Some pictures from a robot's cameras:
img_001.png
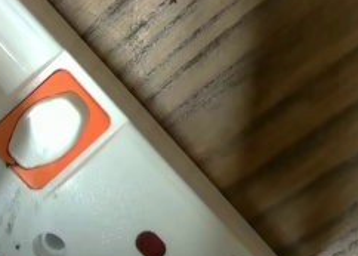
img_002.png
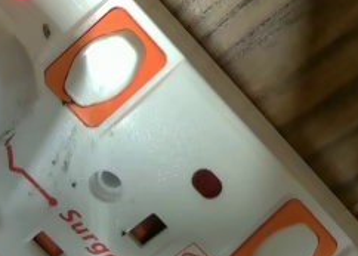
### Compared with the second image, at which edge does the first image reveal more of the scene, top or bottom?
top

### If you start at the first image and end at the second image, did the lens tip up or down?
down

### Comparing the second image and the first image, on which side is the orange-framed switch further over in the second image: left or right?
right

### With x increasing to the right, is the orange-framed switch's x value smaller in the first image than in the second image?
yes

